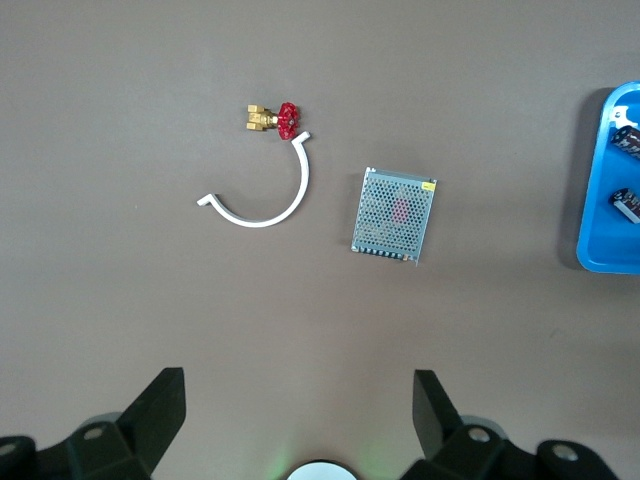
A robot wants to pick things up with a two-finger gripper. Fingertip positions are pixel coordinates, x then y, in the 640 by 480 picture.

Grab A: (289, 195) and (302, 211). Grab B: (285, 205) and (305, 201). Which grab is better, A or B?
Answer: A

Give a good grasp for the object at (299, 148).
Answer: [[277, 206], [288, 223]]

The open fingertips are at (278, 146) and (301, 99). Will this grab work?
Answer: Yes

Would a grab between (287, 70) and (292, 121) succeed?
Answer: No

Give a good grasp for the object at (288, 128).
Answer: [[274, 122], [304, 123]]

